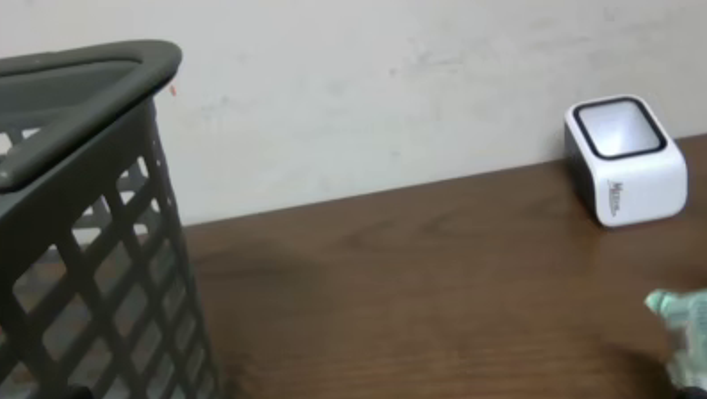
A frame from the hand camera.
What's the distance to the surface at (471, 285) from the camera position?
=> Approximately 51.8 centimeters.
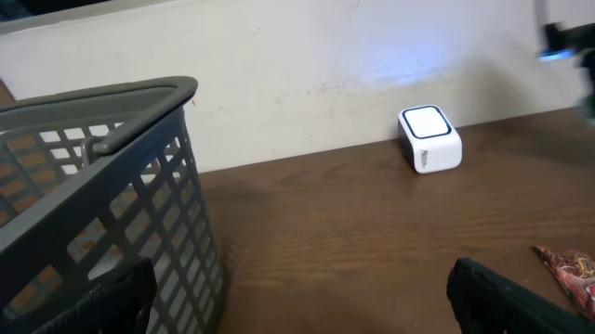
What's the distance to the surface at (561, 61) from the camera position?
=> Approximately 62.5 centimeters.
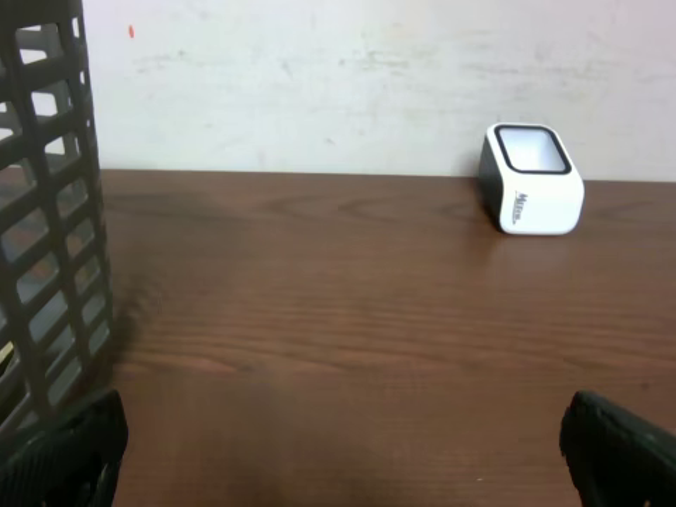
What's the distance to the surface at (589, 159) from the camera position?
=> Approximately 60.3 centimeters.
